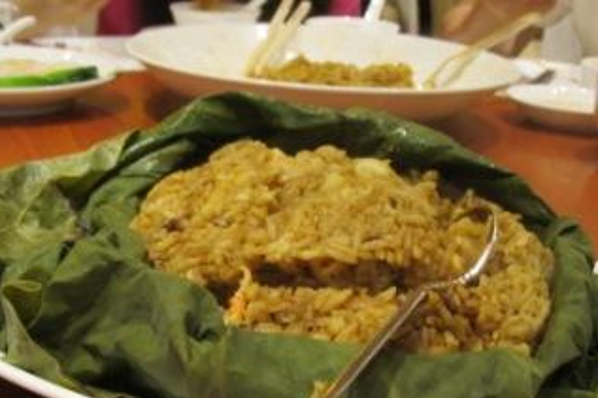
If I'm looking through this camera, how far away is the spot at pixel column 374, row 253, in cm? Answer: ~69.8 cm
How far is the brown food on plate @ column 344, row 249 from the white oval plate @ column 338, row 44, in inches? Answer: ~23.2 in
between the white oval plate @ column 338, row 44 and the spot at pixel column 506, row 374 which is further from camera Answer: the white oval plate @ column 338, row 44
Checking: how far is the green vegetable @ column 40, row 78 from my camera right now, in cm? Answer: ~113.5 cm
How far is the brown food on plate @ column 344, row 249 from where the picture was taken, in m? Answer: ~0.699 m
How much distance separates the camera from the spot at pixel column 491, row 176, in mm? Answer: ~786 mm
